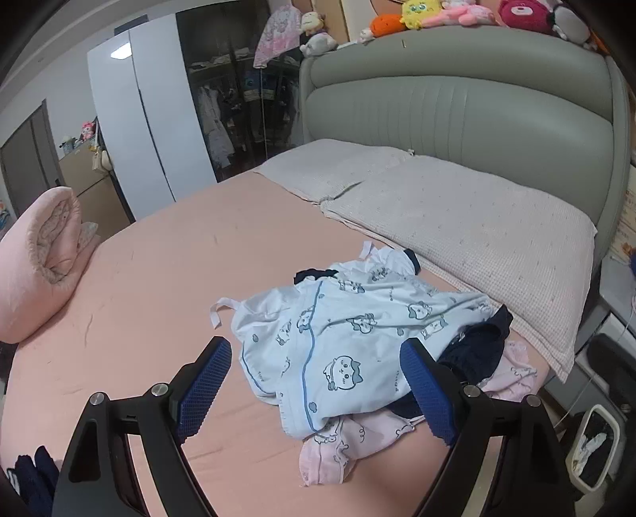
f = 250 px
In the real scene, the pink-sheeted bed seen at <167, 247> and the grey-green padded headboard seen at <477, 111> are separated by 104 cm, point to point.
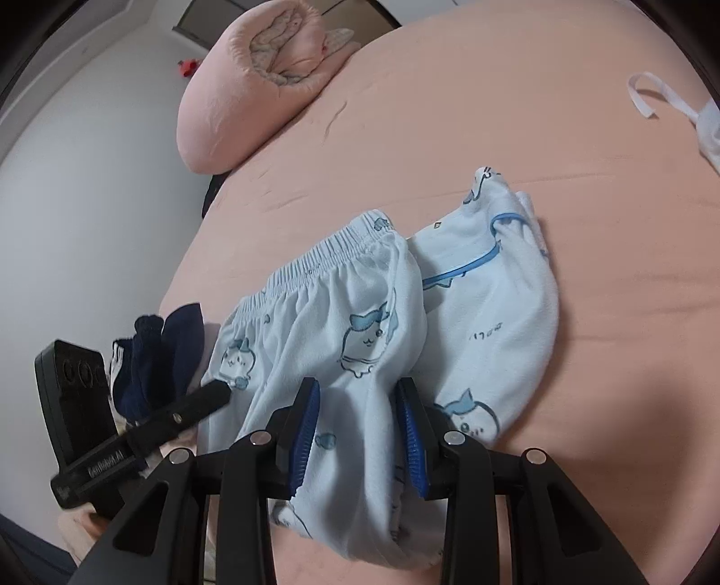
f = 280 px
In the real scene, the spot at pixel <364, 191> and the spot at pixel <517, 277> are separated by 16 cm, point to point.
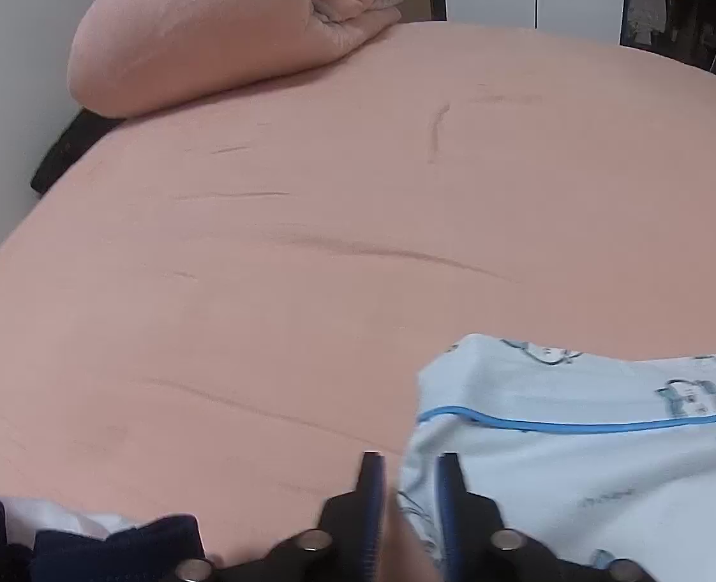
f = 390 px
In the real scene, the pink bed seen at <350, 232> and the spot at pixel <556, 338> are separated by 14 cm, point to point.
